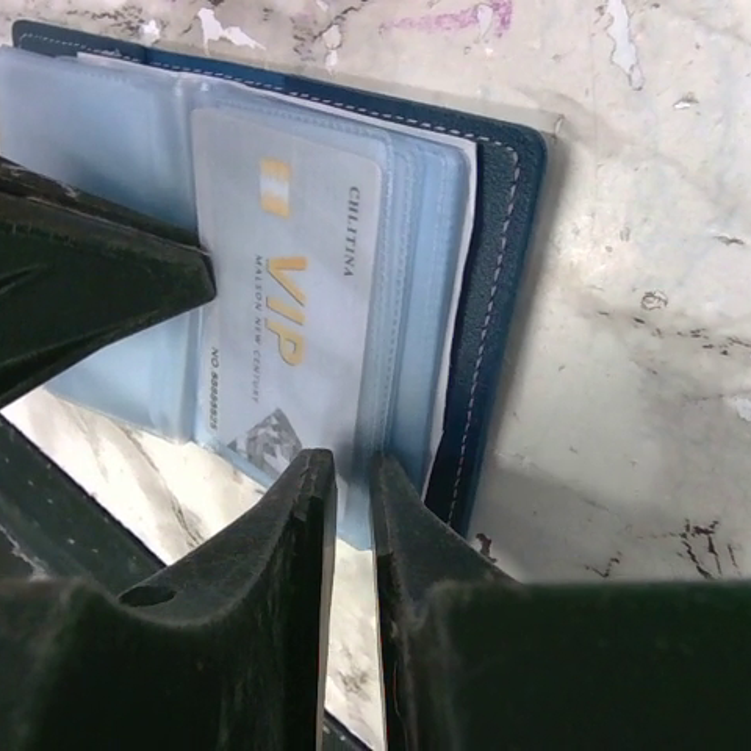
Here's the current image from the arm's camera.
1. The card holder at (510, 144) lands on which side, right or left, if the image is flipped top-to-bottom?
right
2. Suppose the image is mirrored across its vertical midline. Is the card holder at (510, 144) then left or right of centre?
left
